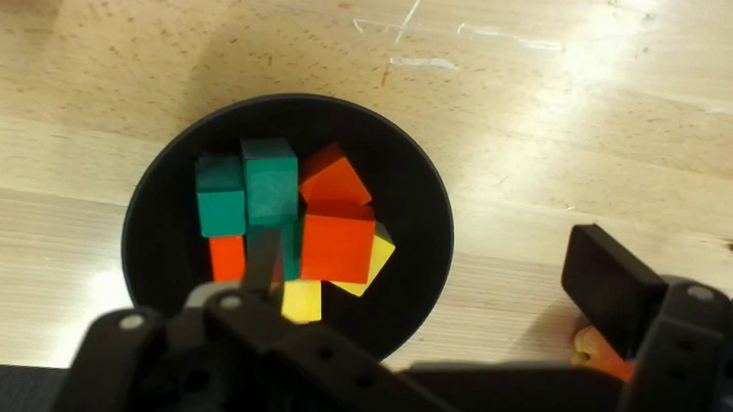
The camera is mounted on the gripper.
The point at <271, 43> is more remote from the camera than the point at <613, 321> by 15.4 cm.
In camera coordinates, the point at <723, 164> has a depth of 37.1 cm.
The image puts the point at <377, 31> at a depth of 30.0 cm.
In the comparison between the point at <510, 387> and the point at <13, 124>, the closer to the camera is the point at <510, 387>.
